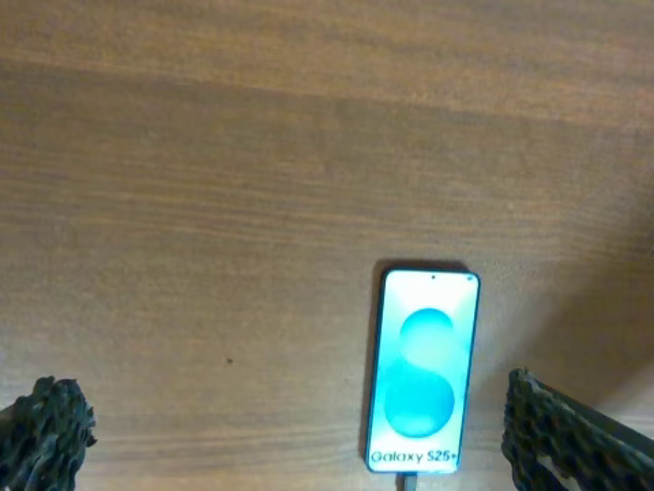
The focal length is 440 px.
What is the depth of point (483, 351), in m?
0.346
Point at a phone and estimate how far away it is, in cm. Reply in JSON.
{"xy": [429, 298], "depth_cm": 32.5}
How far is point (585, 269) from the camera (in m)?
0.352
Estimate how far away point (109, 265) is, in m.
0.297
